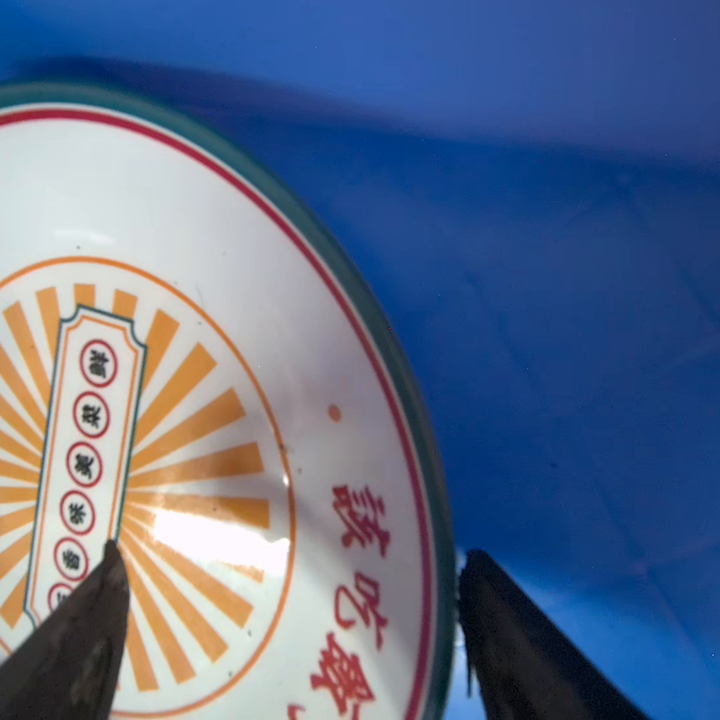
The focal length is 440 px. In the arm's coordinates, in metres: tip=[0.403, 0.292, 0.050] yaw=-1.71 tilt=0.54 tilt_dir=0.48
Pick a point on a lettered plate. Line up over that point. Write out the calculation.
Lettered plate: pixel (91, 344)
Going straight down, the gripper lands at: (303, 553)
Gap right in the image ≈ -0.061 m
Gap up in the image ≈ 0.044 m
Image right, in the arm's axes = (cos(yaw), sin(yaw)) = (cos(-1.71), sin(-1.71)) = (-0.139, -0.990)
Image up, in the arm's axes = (-sin(yaw), cos(yaw)) = (0.990, -0.139)
Move = gap right * image right + gap up * image up = -0.061 * (-0.139, -0.990) + 0.044 * (0.990, -0.139) = (0.052, 0.054) m
New position = tip + move = (0.403, 0.292) + (0.052, 0.054) = (0.455, 0.346) m
Distance to move = sqrt(0.052^2 + 0.054^2) = 0.075 m
Already lined up (within 0.02 m)? 0.075 >= 0.02, so no
